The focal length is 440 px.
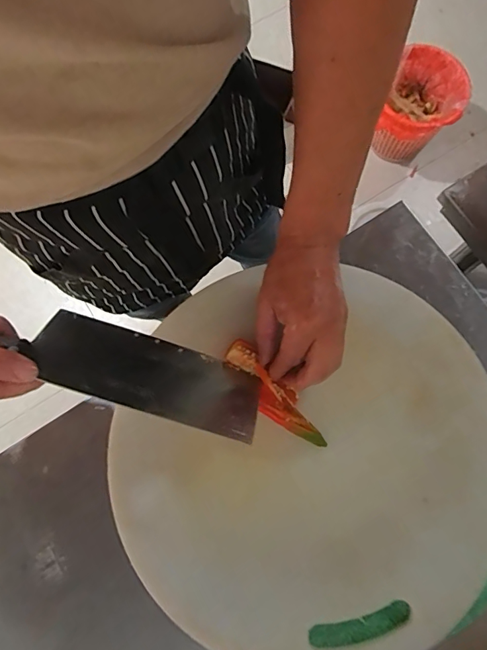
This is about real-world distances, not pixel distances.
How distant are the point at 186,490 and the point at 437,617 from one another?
0.248m

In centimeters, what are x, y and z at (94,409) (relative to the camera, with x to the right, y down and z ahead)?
(-15.2, 8.6, 44.7)

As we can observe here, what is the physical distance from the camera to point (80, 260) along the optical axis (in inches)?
17.75

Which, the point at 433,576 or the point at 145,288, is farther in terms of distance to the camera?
the point at 145,288

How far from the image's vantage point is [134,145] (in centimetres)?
30.1

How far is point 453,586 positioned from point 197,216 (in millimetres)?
415

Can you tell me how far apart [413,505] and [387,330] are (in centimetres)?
16.6

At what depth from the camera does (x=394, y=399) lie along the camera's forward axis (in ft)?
1.407

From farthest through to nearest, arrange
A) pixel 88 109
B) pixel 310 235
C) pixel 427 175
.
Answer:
pixel 427 175, pixel 310 235, pixel 88 109

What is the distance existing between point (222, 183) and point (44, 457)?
1.064ft

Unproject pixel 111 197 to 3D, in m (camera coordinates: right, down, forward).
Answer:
(-0.105, -0.101, 0.350)

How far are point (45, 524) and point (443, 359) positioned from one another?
41.6 cm

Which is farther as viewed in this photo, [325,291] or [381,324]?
[381,324]

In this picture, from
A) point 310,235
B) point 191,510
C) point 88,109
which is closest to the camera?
point 88,109

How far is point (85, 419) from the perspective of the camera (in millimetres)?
445

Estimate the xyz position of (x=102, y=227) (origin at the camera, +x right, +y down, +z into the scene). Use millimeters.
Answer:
(-123, -85, 382)

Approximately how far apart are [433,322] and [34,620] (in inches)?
18.47

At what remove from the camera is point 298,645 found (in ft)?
1.265

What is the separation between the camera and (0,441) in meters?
1.286

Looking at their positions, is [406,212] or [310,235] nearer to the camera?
[310,235]

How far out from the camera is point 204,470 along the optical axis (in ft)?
1.399

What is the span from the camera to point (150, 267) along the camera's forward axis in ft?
1.647

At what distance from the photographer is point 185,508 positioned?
41.5 centimetres
